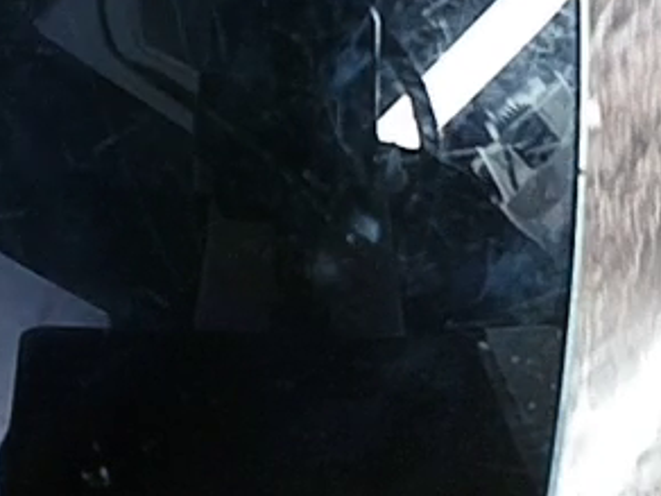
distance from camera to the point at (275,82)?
0.08 m

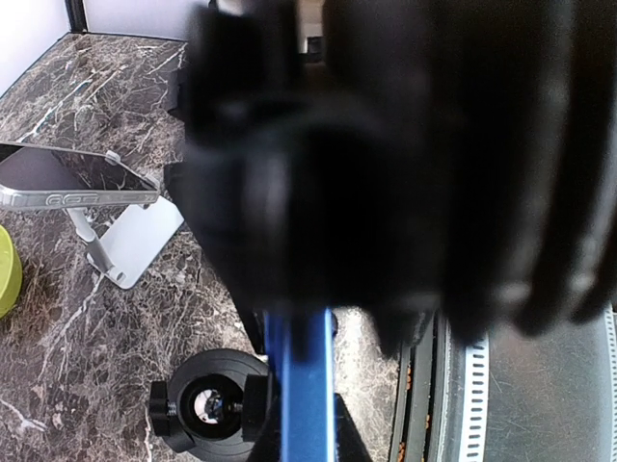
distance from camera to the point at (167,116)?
0.42 m

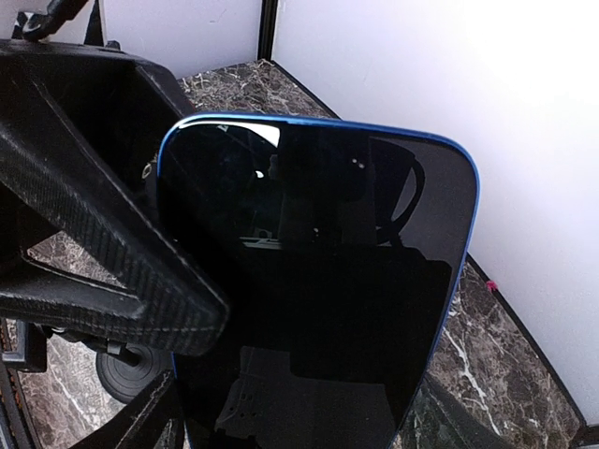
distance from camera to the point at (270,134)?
0.06 m

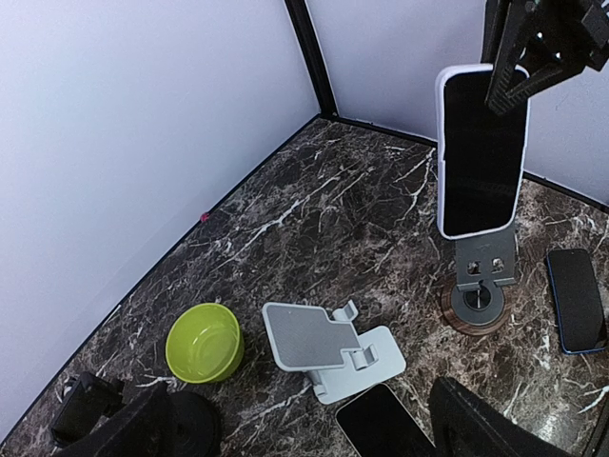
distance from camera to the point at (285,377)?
0.38 m

